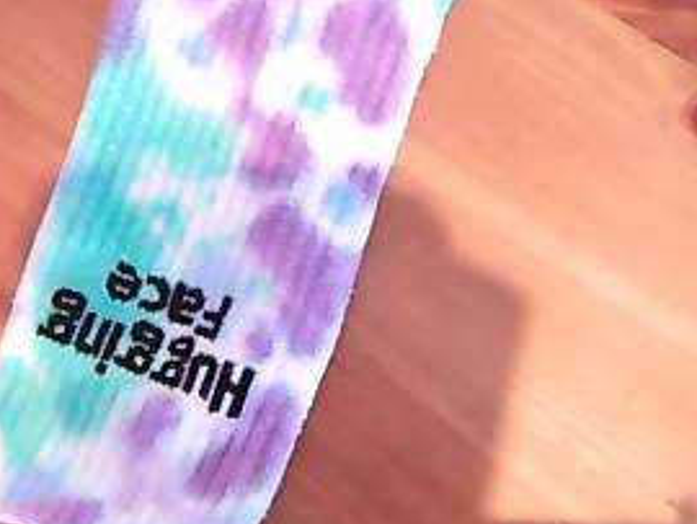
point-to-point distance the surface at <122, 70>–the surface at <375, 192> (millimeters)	65
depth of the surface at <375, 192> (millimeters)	264
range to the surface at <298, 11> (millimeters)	263
